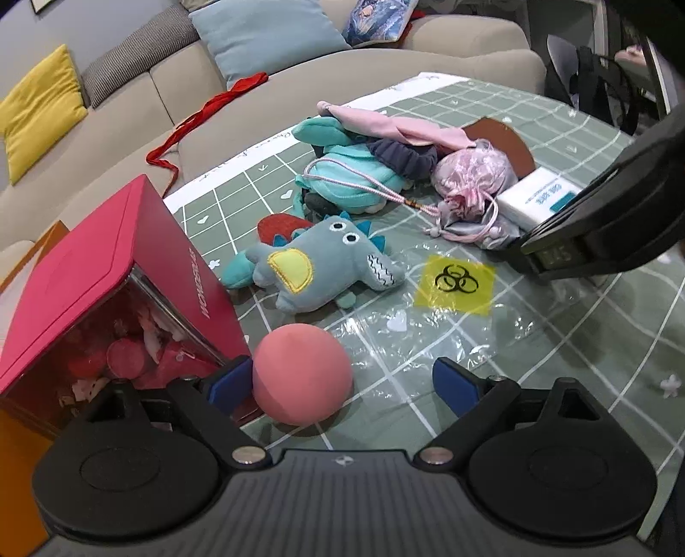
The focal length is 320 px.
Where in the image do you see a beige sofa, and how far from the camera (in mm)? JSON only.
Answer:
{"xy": [128, 107], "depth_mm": 804}

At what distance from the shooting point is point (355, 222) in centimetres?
25.6

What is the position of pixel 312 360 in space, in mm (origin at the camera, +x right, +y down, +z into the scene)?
(-14, 33, 142)

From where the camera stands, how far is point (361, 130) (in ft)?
0.895

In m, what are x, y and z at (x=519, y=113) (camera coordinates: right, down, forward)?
(0.230, -0.228, 0.329)

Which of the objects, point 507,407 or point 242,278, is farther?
point 242,278

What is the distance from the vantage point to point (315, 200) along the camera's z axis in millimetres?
250

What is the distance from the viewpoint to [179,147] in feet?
2.006

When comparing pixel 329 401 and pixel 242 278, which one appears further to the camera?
pixel 242 278

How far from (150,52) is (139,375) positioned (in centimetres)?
124.2

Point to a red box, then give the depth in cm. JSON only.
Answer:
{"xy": [107, 274], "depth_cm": 9.3}

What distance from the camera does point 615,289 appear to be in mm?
153

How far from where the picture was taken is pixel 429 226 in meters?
0.234

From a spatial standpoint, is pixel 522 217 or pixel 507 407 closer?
pixel 507 407

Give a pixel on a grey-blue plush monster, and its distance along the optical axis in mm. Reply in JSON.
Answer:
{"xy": [317, 263], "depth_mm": 192}

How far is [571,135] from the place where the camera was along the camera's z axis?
0.274m

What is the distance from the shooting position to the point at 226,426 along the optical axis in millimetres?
71

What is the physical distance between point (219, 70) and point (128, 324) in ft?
3.696

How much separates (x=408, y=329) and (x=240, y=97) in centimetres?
77.8

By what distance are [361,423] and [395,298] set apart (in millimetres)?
81

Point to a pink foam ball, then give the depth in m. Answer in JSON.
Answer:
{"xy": [302, 374], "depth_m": 0.138}
